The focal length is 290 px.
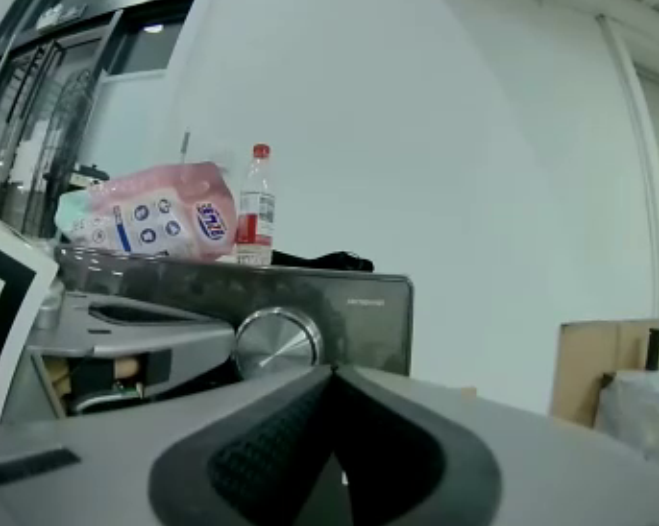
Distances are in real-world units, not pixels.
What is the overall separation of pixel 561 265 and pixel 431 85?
863 mm

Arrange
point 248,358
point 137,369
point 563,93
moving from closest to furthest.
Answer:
point 137,369, point 248,358, point 563,93

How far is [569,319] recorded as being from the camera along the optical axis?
2.961 ft

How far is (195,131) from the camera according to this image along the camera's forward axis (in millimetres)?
1027

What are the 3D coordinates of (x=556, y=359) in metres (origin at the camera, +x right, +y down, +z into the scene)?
(0.831, 0.380, 0.894)

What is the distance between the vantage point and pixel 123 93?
4.740 feet

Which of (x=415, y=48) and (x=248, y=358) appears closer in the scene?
(x=248, y=358)

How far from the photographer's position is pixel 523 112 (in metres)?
0.940

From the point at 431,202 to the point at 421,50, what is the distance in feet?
2.174

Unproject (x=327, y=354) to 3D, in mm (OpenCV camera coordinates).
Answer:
(-1, 62, 194)

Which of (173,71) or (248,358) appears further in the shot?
(173,71)

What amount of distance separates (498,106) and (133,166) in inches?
72.25

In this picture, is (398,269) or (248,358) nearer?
(248,358)

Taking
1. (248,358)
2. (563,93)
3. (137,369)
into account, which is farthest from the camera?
(563,93)

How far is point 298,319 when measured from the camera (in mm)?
186

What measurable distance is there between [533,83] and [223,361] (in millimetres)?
1463

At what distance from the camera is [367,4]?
0.997 m

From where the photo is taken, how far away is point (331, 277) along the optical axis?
0.199 meters

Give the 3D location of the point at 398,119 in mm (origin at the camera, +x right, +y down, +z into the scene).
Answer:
(256, -526, 973)

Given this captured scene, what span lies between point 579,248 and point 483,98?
27.79 inches

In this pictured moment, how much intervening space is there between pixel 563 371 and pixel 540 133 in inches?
36.76

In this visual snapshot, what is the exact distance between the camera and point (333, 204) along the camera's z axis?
0.980 metres

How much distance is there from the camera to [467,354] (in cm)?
92.9
